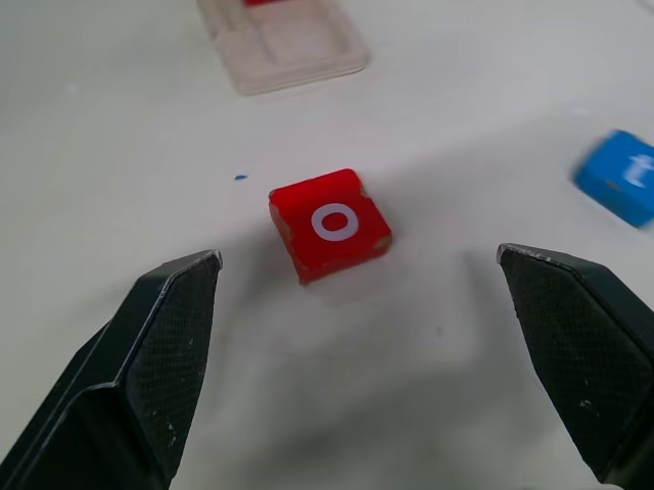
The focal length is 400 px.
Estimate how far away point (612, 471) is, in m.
0.06
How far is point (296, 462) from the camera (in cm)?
9.8
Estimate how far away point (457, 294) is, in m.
0.12
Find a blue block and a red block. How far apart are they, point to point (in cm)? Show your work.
Blue block: pixel (616, 176), depth ≈ 14.1 cm
Red block: pixel (332, 229), depth ≈ 12.4 cm
Offset in the image plane ≈ 10.3 cm
Depth offset = 14.1 - 12.4 = 1.7 cm
Straight-line distance = sqrt(offset in the image plane^2 + depth offset^2) = sqrt(10.3^2 + 1.7^2) = 10.4 cm
